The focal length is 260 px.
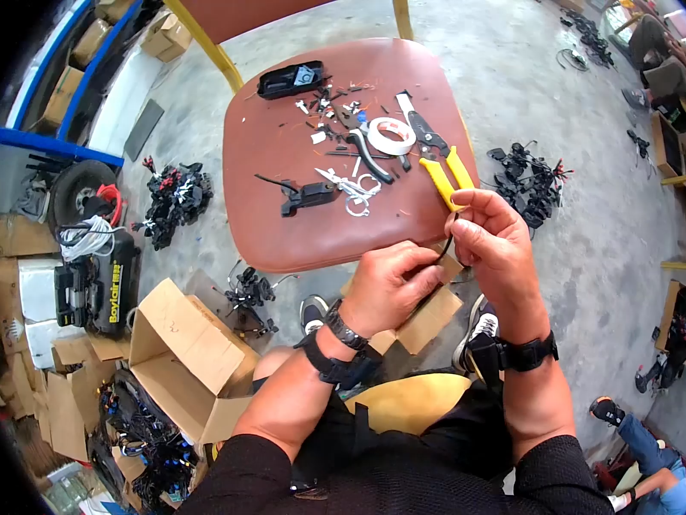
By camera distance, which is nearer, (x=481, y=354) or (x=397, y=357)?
(x=481, y=354)

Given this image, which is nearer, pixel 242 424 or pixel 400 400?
pixel 242 424

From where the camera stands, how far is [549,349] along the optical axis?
215 mm

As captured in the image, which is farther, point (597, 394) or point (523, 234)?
point (597, 394)

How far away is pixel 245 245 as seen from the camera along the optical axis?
389 millimetres

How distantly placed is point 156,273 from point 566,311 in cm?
165.8

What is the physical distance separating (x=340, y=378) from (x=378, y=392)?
334 millimetres

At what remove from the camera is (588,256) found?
2.035ft

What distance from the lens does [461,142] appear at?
0.316 metres

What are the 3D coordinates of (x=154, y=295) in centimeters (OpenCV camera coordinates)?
(-59.7, 11.4, 66.7)

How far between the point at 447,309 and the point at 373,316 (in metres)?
0.427

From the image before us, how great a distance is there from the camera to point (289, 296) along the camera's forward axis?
85.6 cm

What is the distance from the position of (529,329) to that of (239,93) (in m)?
0.589

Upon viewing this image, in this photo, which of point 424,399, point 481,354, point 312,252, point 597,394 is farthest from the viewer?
point 597,394

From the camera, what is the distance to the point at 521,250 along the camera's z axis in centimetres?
21.2

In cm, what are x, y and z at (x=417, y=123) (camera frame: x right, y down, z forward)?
(9.9, -18.7, 32.0)

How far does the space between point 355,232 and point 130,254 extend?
1199mm

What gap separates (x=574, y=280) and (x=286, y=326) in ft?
3.342

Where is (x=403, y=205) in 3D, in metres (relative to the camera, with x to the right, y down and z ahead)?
(0.077, -0.067, 0.329)

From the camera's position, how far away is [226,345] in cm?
65.7

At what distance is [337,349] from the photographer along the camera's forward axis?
0.285 m

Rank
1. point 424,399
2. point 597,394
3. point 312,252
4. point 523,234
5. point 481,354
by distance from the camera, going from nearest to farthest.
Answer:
1. point 523,234
2. point 481,354
3. point 312,252
4. point 424,399
5. point 597,394

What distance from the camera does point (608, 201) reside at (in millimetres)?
574
